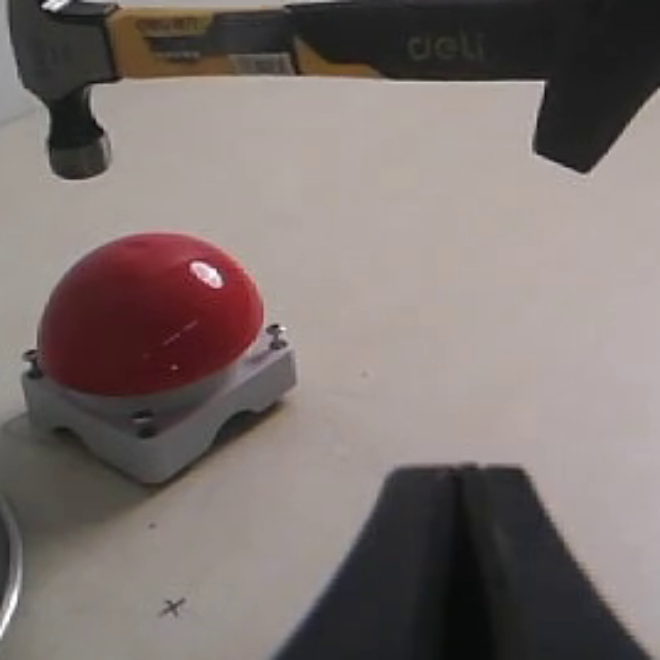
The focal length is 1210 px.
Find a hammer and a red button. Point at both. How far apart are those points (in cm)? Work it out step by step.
Hammer: at (77, 45), depth ≈ 42.8 cm
Red button: at (153, 311), depth ≈ 48.1 cm
Offset in the image plane ≈ 9.8 cm
Depth offset = 48.1 - 42.8 = 5.3 cm
Straight-line distance = √(offset in the image plane² + depth offset²) = √(9.8² + 5.3²) = 11.1 cm
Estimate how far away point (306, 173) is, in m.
0.73
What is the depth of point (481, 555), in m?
0.10
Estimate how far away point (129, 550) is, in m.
0.45
